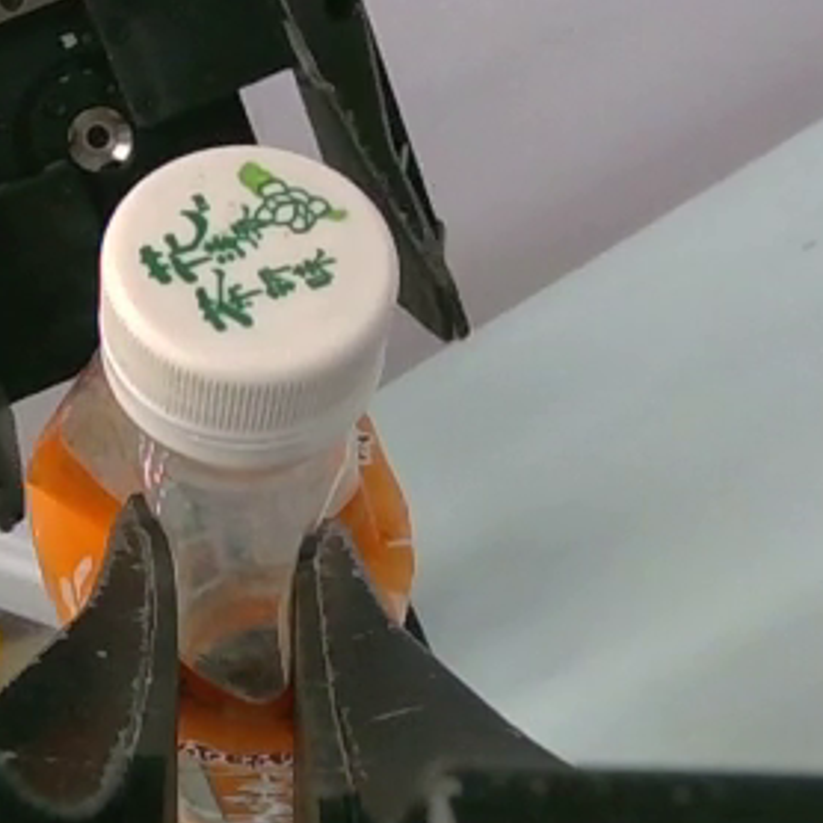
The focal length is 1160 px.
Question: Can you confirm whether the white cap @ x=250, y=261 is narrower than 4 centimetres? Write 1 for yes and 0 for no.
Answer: 1

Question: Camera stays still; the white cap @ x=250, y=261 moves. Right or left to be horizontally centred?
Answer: Right

